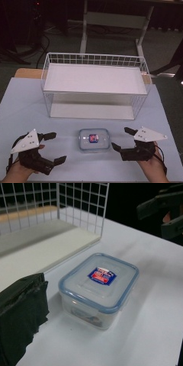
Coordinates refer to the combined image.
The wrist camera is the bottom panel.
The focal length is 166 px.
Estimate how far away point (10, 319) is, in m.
0.062
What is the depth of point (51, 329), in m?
0.223
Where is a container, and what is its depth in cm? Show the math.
Location: (100, 287)
Opposite edges: (68, 273), (126, 301)
Size in pixels = √((126 − 68)² + (301 − 273)²) = 64 px
True size ≈ 9.4 cm
Depth = focal length × true size ÷ size in pixels = 166 × 9.4 ÷ 64 = 24.4 cm
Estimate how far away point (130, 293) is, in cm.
24.3
